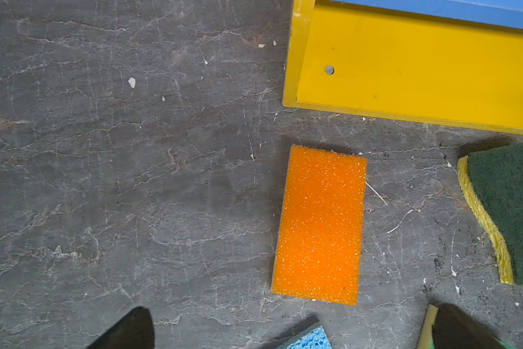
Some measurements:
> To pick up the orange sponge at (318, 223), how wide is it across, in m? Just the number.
0.068
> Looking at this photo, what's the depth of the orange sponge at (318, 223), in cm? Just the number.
24.2
